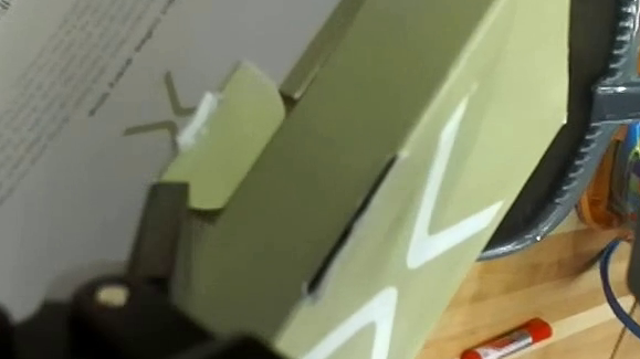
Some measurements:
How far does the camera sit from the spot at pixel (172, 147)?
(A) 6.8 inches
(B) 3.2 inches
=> A
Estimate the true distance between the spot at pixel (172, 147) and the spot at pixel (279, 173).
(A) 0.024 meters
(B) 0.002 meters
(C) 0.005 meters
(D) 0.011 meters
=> A
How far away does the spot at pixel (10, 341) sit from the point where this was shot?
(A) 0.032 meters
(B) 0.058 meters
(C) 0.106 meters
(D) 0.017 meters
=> C
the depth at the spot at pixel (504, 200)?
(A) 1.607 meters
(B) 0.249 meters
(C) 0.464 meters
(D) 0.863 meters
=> B
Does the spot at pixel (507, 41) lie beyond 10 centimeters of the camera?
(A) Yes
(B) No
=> A
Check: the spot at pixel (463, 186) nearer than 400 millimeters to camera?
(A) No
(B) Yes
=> B
